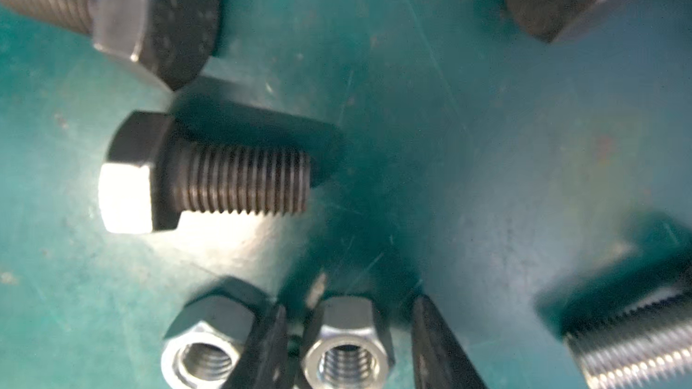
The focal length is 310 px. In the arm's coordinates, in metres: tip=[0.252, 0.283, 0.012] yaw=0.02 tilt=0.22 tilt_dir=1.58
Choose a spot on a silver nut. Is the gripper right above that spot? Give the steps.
Silver nut: pixel (347, 361)
Spot straight below the gripper: (353, 336)
Error right in the picture ≈ -0.002 m
Error up in the picture ≈ -0.003 m
Picture right, in the arm's axes = (cos(yaw), sin(yaw)) = (cos(0.02), sin(0.02)) = (1.000, 0.020)
Picture up, in the arm's axes = (-sin(yaw), cos(yaw)) = (-0.020, 1.000)
Move = error right × picture right + error up × picture up = -0.002 × (1.000, 0.020) + (-0.003) × (-0.020, 1.000) = (-0.002, -0.003) m
Goal = tip + move = (0.252, 0.283) + (-0.002, -0.003) = (0.250, 0.280) m
Length of the move = √((-0.002)² + (-0.003)²) = 0.004 m
Lined up (within 0.02 m)? 0.004 < 0.02, so yes
